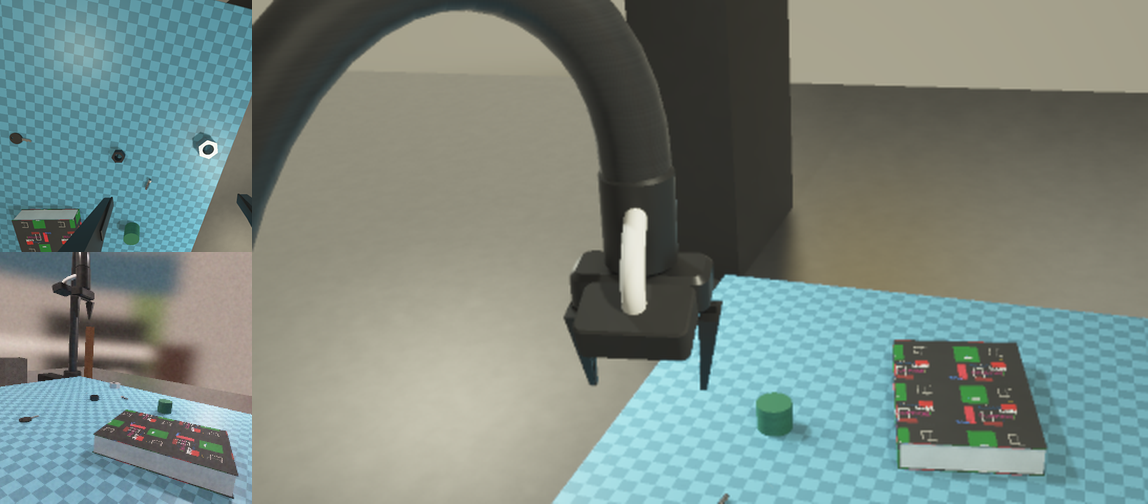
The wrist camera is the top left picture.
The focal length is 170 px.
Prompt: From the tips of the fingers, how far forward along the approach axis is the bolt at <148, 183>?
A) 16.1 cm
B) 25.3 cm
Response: B

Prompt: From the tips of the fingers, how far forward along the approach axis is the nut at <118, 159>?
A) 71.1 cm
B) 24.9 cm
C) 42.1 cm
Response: B

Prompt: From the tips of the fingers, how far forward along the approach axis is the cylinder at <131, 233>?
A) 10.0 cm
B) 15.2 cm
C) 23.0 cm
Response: C

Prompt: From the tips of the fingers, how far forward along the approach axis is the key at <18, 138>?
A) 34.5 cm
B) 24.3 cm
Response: B

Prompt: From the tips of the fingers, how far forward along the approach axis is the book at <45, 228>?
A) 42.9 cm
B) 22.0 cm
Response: B

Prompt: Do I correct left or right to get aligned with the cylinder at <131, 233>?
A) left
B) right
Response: A

